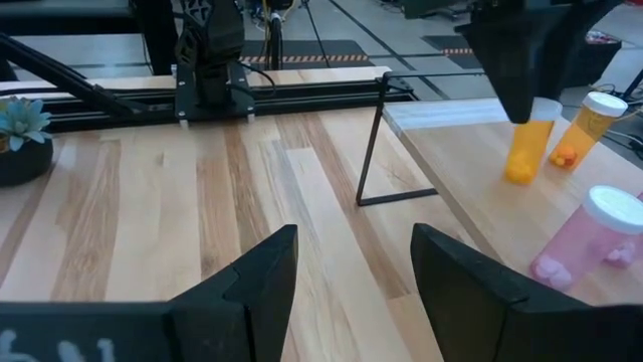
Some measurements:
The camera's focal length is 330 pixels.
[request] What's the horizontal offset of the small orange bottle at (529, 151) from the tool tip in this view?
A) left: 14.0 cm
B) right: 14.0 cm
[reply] B) right: 14.0 cm
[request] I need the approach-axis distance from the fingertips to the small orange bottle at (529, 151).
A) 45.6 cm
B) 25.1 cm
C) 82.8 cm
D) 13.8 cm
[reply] D) 13.8 cm
